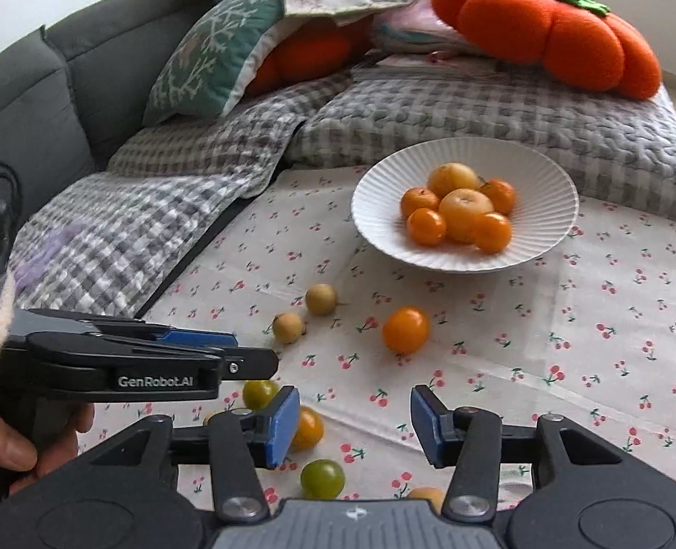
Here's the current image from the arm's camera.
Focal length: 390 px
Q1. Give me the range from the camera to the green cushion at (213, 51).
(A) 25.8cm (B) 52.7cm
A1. (B)

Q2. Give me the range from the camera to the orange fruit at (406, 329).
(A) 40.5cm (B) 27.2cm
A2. (B)

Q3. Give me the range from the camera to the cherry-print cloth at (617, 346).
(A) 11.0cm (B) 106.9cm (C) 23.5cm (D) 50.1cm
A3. (C)

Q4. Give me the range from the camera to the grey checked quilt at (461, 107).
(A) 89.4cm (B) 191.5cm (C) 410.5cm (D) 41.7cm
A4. (D)

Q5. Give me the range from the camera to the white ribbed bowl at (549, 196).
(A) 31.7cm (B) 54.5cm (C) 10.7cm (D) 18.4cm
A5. (A)

